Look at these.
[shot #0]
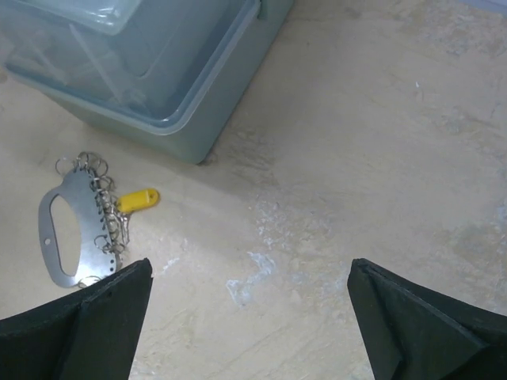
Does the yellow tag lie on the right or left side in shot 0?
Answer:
Left.
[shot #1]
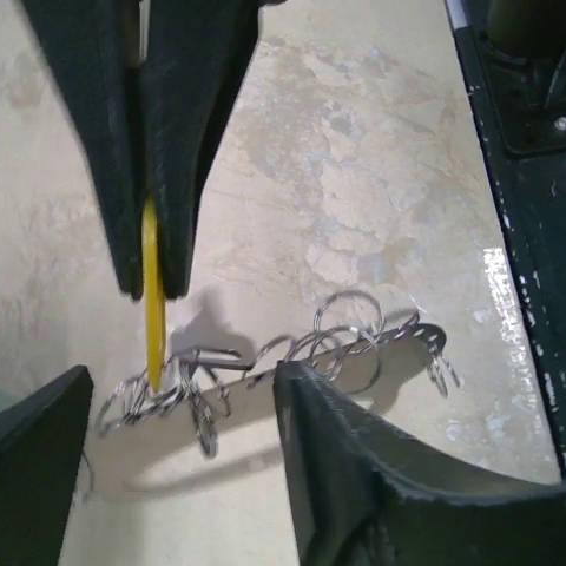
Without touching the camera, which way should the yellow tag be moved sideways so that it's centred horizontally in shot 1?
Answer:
Right.
